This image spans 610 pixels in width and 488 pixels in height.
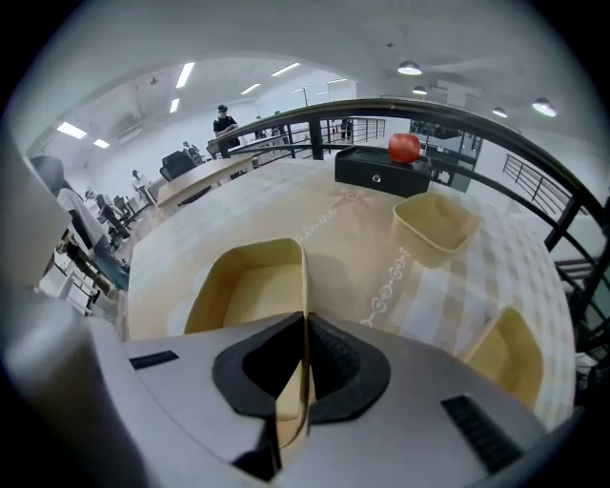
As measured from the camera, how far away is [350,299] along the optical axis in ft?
0.530

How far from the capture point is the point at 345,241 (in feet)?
0.752

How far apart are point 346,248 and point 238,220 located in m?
0.253

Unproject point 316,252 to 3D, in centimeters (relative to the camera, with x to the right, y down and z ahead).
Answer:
(1.6, 1.4, 22.2)

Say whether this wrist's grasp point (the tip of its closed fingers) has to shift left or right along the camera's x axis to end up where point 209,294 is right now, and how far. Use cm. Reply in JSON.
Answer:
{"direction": "left", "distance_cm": 10.8}

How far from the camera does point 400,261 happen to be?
187 mm

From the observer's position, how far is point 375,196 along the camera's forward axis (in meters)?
0.320

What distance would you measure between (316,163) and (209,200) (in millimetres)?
454

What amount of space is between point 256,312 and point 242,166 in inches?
48.05

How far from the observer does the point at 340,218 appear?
0.901 ft

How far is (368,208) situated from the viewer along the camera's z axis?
0.289 meters

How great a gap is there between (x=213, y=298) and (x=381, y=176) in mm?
407

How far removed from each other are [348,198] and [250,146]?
233.9 cm

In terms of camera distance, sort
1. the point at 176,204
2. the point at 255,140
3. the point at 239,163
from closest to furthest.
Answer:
the point at 176,204
the point at 239,163
the point at 255,140

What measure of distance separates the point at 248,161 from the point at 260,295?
123.2 cm

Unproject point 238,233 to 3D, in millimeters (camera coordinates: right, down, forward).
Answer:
(-141, -19, 284)

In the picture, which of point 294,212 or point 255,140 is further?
point 255,140

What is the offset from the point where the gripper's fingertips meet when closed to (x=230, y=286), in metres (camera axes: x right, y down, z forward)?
(-0.094, 0.004, 0.066)

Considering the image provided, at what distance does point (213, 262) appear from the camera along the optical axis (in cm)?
23.4

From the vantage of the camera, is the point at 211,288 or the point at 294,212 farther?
the point at 294,212

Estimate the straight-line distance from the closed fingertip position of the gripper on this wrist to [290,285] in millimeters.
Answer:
64

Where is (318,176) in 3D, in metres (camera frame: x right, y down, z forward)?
(0.040, -0.219, 0.448)

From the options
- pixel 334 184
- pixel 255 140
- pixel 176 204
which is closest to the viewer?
pixel 334 184

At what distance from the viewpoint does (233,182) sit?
55.0 centimetres

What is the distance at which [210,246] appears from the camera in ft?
0.883

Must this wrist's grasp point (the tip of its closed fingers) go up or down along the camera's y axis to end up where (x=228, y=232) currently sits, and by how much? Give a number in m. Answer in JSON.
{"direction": "up", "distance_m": 0.078}

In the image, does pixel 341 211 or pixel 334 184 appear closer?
pixel 341 211
